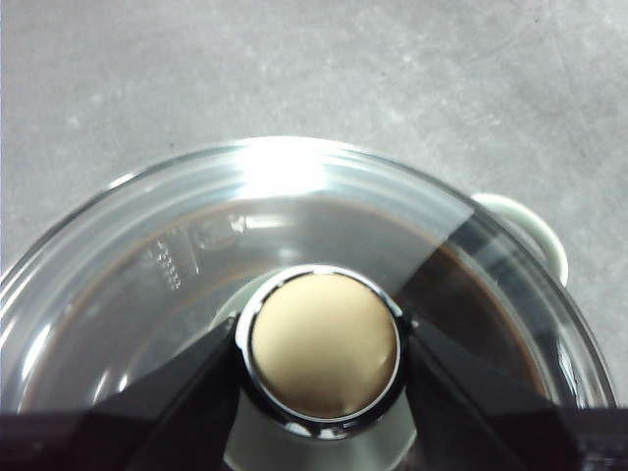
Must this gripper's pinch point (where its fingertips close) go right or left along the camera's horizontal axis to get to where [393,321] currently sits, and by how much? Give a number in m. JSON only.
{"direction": "right", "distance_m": 0.018}

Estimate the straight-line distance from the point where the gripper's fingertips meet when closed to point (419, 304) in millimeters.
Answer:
105

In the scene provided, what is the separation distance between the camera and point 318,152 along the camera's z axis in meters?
0.23

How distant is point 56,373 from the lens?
0.585 ft

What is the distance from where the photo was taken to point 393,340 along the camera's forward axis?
107mm

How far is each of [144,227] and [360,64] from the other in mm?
342

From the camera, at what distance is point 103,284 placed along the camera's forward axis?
193 millimetres

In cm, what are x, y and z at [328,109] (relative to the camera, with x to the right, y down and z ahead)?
(0.7, -12.3, 43.3)

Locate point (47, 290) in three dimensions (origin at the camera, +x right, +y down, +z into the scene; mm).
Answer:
(-110, 22, 181)

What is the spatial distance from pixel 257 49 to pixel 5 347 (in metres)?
0.38

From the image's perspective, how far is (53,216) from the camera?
13.81 inches

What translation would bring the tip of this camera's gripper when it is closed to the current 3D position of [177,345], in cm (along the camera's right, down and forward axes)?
(-6.7, 2.5, 7.6)

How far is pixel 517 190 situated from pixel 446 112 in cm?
10.6

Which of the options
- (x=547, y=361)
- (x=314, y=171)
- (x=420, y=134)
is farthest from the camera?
(x=420, y=134)

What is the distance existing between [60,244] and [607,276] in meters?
0.39

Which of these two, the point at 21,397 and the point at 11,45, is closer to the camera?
the point at 21,397

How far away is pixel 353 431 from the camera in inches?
3.87

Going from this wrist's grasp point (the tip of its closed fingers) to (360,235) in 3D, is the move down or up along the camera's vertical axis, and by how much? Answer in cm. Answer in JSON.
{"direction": "up", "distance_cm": 2.7}

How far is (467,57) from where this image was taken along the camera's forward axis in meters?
0.49

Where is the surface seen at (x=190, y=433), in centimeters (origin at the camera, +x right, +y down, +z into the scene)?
(-2.5, 3.8, 8.6)

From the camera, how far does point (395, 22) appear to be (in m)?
0.51

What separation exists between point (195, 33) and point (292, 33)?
0.335 feet

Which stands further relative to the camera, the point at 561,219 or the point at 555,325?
the point at 561,219

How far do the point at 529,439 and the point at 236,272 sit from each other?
17.8 centimetres

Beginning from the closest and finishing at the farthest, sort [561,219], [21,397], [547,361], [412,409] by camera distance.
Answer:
[412,409] < [21,397] < [547,361] < [561,219]

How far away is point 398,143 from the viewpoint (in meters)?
0.42

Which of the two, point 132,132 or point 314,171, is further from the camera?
point 132,132
